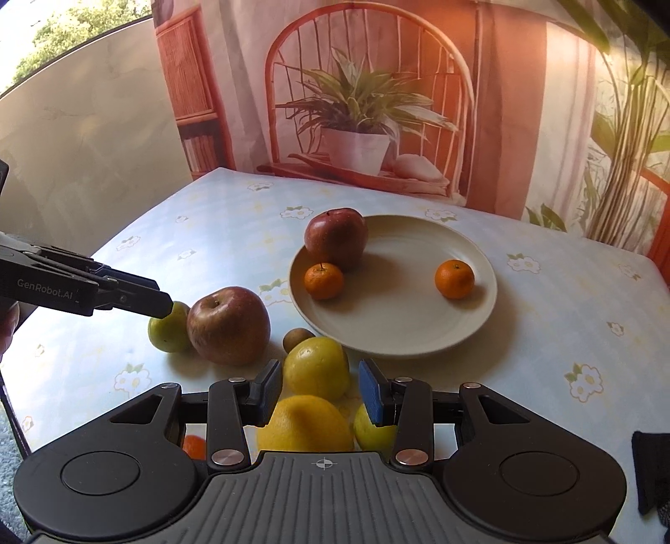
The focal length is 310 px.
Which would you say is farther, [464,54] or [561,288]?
[464,54]

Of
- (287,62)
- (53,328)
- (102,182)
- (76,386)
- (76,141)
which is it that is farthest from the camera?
(102,182)

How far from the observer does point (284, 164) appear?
0.658 m

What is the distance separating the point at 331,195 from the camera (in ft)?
1.520

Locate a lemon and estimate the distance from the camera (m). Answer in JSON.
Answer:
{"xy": [317, 368], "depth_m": 0.198}

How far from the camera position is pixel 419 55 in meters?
0.365

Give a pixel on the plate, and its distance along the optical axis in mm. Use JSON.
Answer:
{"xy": [419, 335], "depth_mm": 252}

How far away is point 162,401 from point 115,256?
0.441 m

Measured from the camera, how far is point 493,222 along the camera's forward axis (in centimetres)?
37.9

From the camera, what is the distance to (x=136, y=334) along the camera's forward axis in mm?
290

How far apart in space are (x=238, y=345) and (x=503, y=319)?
234mm

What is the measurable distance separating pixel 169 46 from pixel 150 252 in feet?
1.872

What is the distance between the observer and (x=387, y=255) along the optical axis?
1.087 feet

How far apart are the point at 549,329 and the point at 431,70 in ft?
1.339

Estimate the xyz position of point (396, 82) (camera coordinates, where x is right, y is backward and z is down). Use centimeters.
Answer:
(12.3, -41.3, -34.2)

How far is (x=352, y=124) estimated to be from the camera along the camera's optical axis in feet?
1.658

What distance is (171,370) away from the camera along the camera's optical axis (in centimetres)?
25.5

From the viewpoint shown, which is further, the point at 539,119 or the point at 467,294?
the point at 539,119

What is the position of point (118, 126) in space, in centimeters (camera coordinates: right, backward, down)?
(-65.5, -75.4, -54.4)
